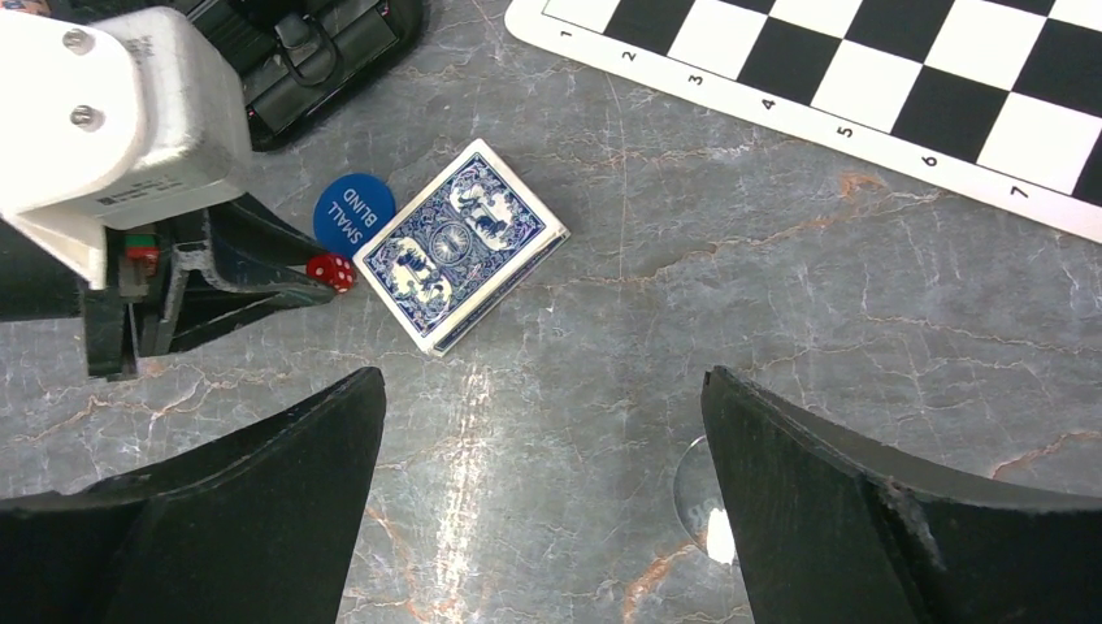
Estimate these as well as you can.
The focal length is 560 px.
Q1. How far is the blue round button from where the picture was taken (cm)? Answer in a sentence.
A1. The blue round button sits about 30.5 cm away.

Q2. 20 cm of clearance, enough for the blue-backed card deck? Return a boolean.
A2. True

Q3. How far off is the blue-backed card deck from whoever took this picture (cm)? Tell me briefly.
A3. Estimated at 27.1 cm.

